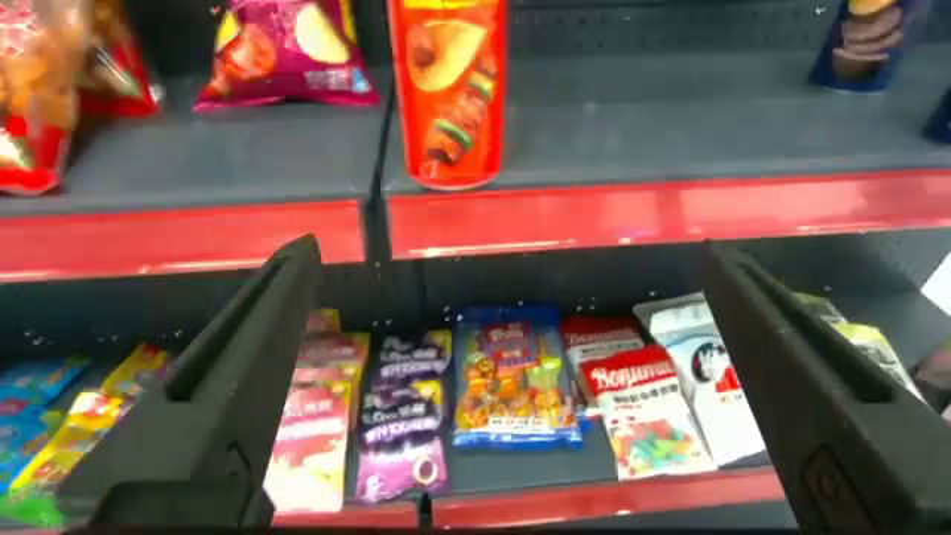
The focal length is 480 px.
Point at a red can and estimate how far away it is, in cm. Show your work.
Pixel: (446, 89)
Edge pixels: (398, 94), (504, 94)
Apparent size = 504 - 398 = 106 px
Actual size ≈ 6.3 cm
Depth = focal length × actual size / apparent size = 480 × 6.3 / 106 = 28.5 cm
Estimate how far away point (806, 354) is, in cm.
8.8
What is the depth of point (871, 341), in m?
0.73
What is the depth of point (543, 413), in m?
0.62
